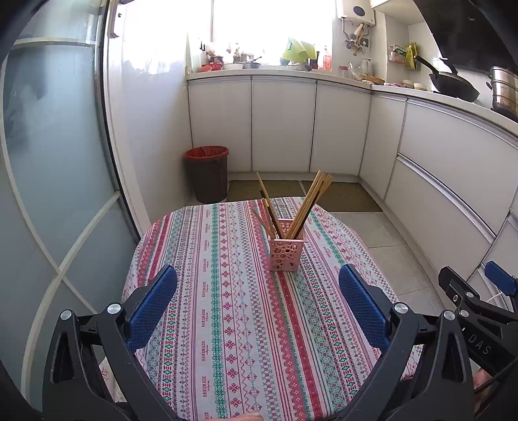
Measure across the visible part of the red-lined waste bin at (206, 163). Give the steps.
Physical span ≈ 23.5 cm
Opposite edges: (187, 174), (227, 174)
Span in pixels = 227 - 187 = 40 px
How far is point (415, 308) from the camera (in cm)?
54.9
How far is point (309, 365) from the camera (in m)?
0.264
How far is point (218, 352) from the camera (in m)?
0.286
